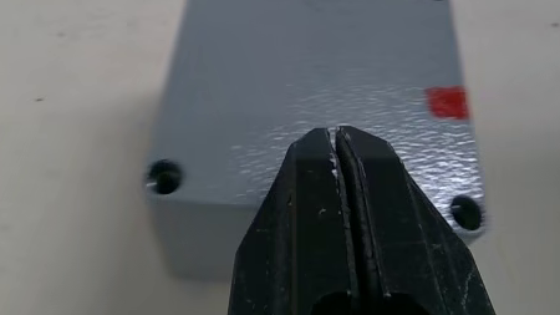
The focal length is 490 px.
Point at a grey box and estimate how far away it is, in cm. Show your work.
Pixel: (293, 47)
Opposite edges: (156, 122), (460, 73)
Apparent size = √((460 − 156)² + (122 − 73)²) = 308 px
Real size ≈ 7.3 cm
Distance from the camera = focal length × real size / apparent size = 490 × 7.3 / 308 = 11.6 cm
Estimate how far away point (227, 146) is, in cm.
9.9
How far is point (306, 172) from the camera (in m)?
0.077
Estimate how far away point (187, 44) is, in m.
0.113
